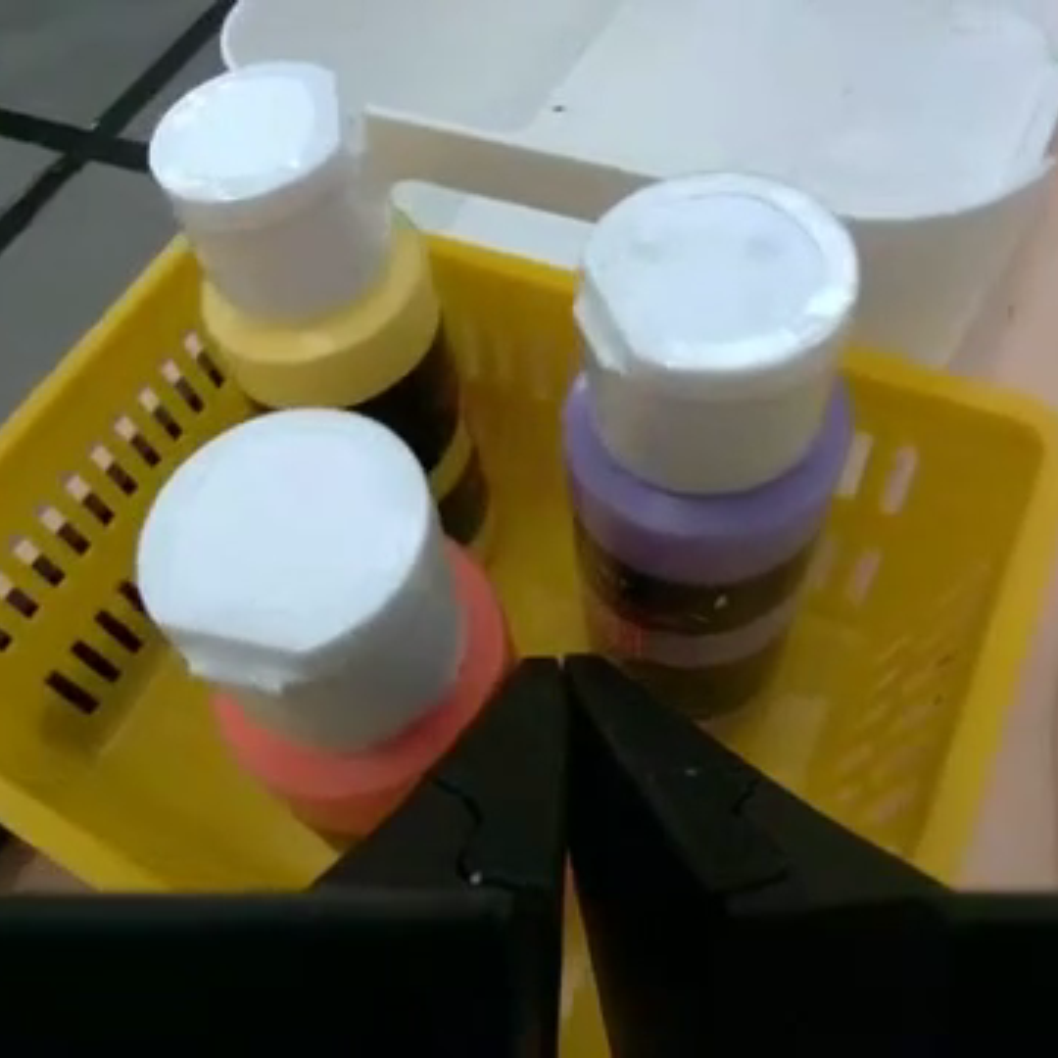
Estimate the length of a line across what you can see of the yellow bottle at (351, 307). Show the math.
Physical span ≈ 3.1 cm
Edge pixels: (218, 353), (429, 281)
Apparent span = sqrt((429 - 218)^2 + (353 - 281)^2) = 223 px
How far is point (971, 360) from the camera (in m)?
0.204
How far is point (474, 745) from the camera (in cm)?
8.0
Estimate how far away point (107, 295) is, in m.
1.575
